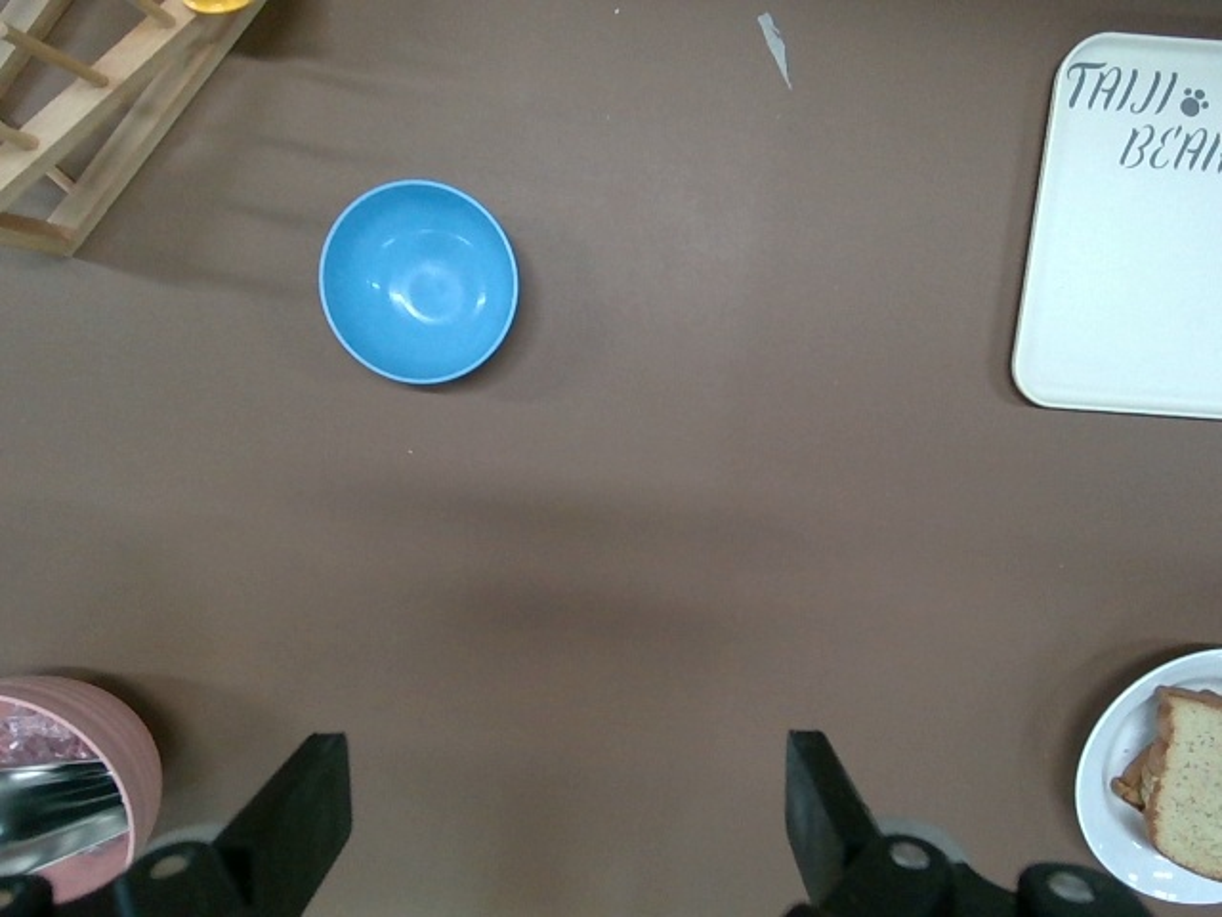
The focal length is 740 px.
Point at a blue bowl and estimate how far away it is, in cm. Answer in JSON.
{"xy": [417, 268], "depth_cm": 53.2}
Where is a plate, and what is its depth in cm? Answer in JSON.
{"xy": [1114, 826], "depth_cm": 60.5}
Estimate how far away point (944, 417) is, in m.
0.56
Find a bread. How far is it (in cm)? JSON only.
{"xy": [1173, 782], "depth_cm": 56.1}
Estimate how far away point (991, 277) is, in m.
0.55
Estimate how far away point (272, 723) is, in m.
0.60
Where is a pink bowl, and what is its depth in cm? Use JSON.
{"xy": [90, 711], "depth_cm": 52.5}
